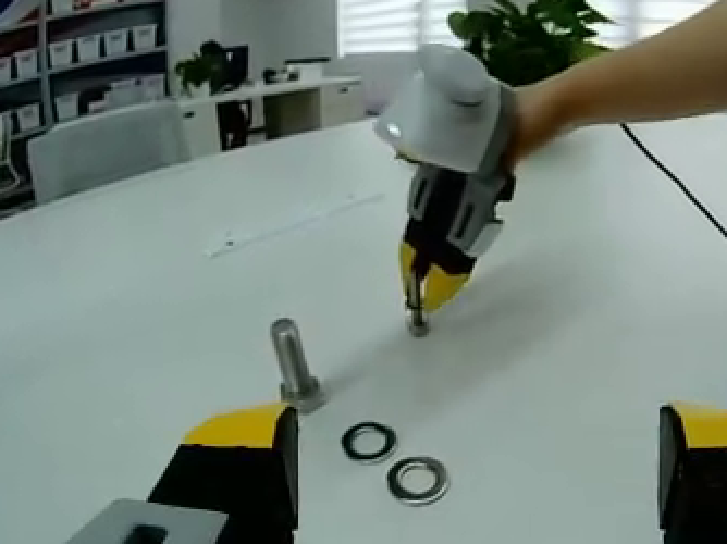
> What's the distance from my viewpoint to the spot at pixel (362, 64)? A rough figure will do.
385 centimetres
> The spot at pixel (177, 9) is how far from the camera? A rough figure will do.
394 centimetres
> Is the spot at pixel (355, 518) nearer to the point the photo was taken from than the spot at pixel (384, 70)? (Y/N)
Y
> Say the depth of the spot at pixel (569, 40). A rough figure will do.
83 centimetres
